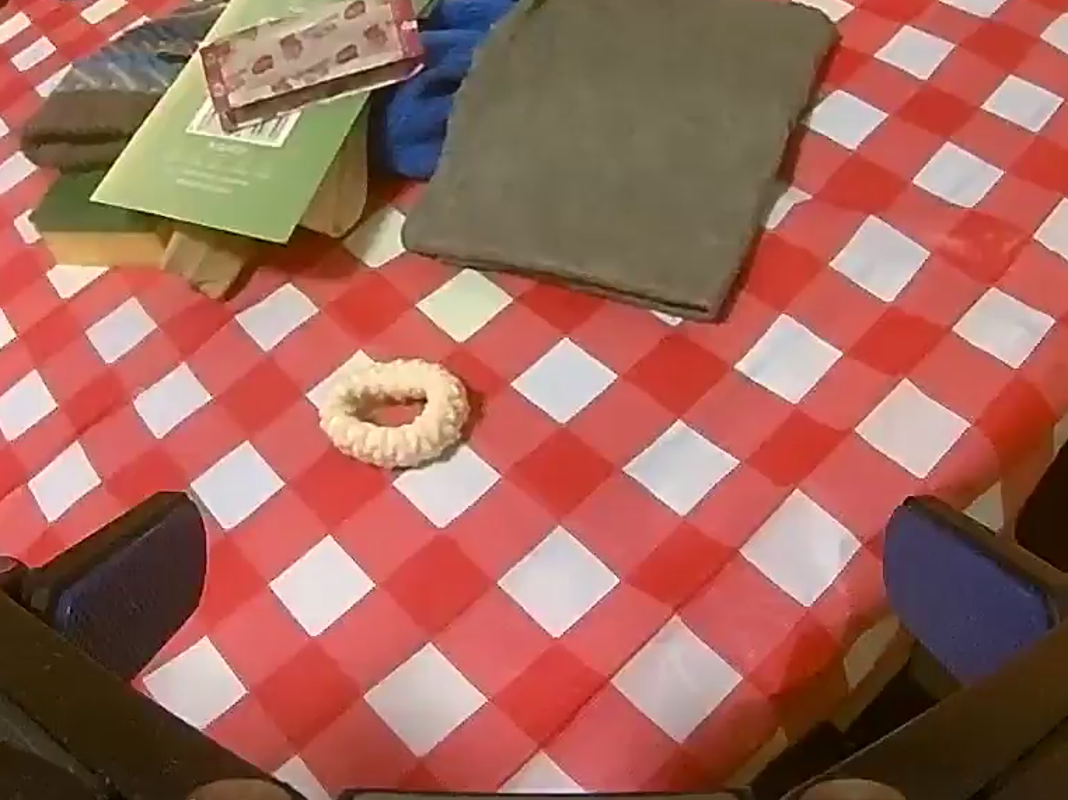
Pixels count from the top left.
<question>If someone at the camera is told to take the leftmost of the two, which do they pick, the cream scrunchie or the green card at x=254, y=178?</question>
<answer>the green card</answer>
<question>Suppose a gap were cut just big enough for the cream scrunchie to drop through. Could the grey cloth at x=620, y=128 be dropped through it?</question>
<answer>no</answer>
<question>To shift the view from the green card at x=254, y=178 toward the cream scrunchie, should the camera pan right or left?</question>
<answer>right</answer>
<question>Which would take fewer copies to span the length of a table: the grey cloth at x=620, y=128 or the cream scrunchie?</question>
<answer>the grey cloth</answer>
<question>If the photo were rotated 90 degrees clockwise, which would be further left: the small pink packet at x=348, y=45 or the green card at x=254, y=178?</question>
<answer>the green card</answer>
